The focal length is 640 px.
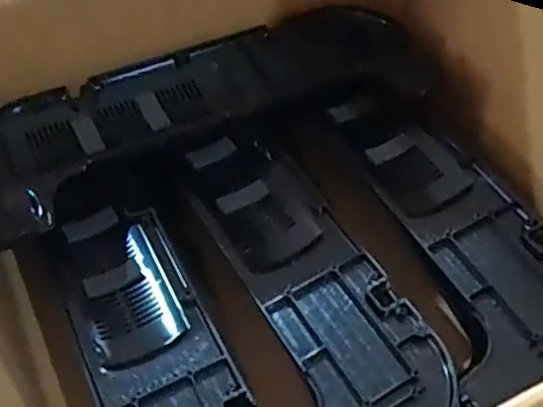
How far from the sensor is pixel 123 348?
0.556 metres

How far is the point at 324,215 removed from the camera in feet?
2.086

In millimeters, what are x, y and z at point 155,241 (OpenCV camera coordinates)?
(-111, 36, 612)

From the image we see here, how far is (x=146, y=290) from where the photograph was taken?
0.594 m

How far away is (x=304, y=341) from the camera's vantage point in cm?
56.7

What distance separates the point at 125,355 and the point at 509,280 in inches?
13.80

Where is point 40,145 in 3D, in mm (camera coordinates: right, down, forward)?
(-228, -57, 629)

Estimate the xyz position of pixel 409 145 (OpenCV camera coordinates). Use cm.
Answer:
(14.7, -6.1, 69.2)

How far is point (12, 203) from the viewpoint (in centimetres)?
60.6

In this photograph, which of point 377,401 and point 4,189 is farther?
point 4,189

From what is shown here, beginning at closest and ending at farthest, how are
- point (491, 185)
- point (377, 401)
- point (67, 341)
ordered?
1. point (377, 401)
2. point (67, 341)
3. point (491, 185)

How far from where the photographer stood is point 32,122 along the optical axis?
63.6cm

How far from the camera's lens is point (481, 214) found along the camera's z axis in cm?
63.5

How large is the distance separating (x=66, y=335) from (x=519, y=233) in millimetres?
438

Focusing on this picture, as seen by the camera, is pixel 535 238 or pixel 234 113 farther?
pixel 234 113

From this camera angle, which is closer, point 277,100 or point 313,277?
point 313,277

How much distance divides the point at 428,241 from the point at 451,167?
10.4cm

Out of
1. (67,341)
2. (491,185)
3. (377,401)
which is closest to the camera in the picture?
(377,401)

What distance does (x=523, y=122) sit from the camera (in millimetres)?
677

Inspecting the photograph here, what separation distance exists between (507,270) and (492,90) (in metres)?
0.207

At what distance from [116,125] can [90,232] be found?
0.109 m

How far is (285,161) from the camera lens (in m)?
0.678

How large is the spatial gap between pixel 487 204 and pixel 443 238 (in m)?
0.062
